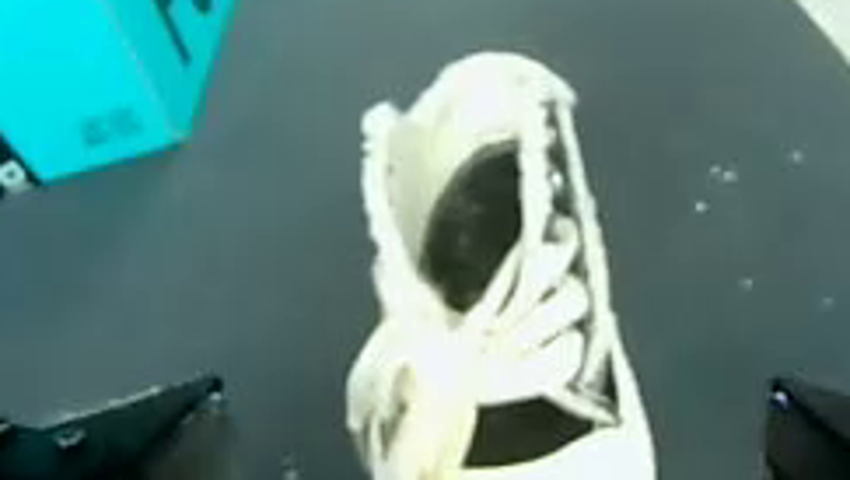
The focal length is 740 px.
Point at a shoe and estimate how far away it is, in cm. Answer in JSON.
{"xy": [487, 366], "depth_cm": 21.2}
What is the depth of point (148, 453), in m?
0.07
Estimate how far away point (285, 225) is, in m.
0.39
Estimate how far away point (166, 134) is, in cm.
45.6
